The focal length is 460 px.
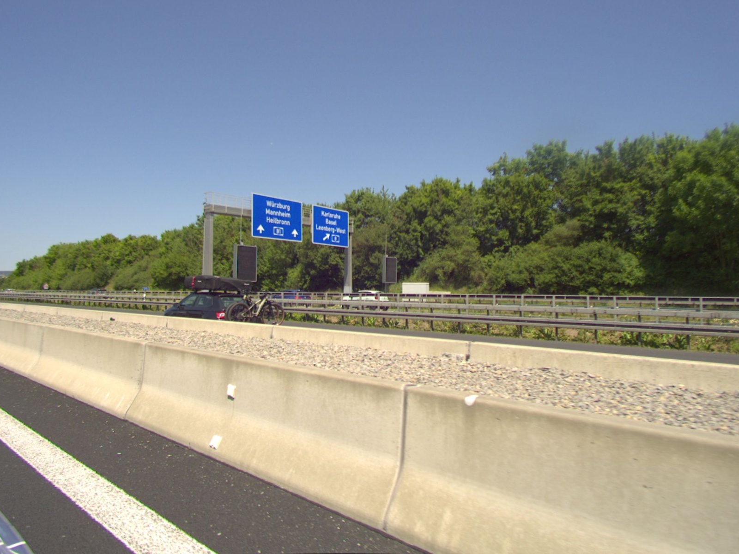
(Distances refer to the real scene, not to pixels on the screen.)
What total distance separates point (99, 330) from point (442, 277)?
125 feet

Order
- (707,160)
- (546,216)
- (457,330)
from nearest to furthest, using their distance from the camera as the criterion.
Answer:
(457,330) → (707,160) → (546,216)

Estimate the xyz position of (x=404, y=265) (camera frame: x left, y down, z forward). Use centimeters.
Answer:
(-375, -124, 4990)

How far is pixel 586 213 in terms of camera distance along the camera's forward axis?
37.3 meters

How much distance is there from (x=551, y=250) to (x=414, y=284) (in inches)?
463

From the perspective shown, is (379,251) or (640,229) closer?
(640,229)

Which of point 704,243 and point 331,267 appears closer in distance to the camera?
point 704,243

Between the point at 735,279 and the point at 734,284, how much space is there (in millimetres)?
446

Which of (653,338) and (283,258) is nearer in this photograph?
(653,338)

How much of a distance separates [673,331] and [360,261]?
35822 millimetres

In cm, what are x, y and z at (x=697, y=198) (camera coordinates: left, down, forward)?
(-2048, -478, 3002)

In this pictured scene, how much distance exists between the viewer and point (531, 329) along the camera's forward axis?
65.4ft

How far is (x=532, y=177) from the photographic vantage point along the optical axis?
41.2m

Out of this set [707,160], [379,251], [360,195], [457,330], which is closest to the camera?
[457,330]

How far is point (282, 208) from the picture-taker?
128 feet

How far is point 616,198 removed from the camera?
120 ft

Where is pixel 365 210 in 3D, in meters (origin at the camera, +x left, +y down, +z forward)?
(0.59, -7.65, 54.91)

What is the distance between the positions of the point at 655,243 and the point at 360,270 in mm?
26893

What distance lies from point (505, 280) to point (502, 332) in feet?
65.9

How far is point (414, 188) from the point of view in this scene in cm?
5157

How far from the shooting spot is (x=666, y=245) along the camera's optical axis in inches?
1326

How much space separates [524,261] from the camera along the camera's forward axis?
39.5m

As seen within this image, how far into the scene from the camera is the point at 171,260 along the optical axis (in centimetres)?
7249
